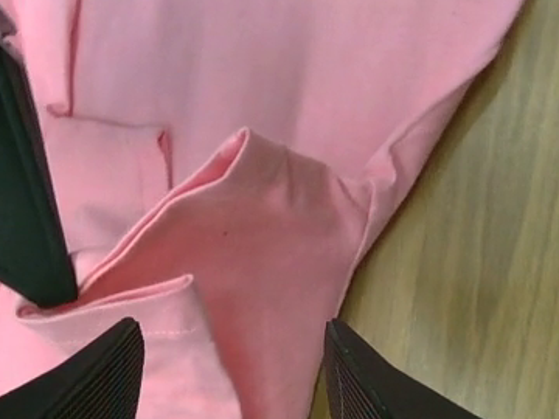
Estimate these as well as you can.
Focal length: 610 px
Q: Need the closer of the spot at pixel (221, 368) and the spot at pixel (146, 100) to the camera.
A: The spot at pixel (221, 368).
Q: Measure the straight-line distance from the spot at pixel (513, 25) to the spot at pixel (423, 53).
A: About 3.6 cm.
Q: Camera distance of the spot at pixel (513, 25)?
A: About 25.0 cm.
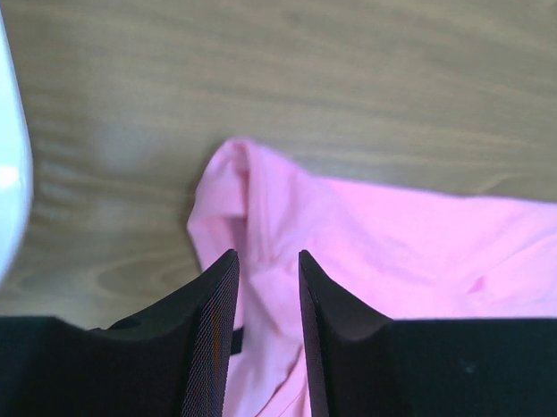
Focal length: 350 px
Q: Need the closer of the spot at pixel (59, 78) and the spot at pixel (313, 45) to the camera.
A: The spot at pixel (59, 78).
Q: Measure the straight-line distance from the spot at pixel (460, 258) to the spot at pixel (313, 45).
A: About 20.0 cm.
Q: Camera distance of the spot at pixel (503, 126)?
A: About 29.8 cm.
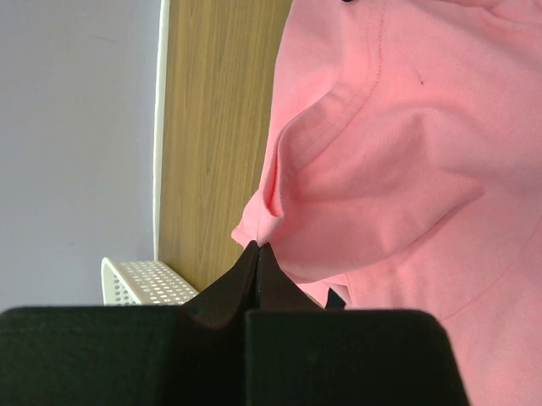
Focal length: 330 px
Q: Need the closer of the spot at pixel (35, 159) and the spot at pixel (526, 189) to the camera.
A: The spot at pixel (526, 189).
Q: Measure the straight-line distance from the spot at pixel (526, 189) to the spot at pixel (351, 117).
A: About 8.9 cm.
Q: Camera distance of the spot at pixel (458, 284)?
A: About 16.6 cm.
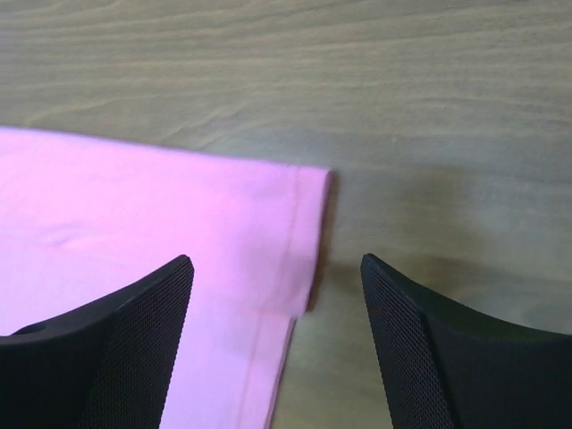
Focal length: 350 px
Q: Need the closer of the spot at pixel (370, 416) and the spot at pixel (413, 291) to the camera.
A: The spot at pixel (413, 291).
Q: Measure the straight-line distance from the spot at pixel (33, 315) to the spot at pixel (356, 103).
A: About 30.2 cm.
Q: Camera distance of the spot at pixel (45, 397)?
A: About 6.2 cm.
